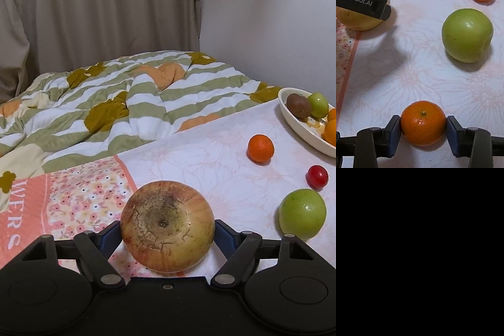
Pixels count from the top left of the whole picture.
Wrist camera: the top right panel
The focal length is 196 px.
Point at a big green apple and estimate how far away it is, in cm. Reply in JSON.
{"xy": [467, 35], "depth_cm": 16.7}
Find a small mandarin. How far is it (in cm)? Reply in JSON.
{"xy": [422, 126], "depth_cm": 12.7}
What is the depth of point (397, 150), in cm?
16.0
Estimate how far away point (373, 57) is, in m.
0.216
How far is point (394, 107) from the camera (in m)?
0.182
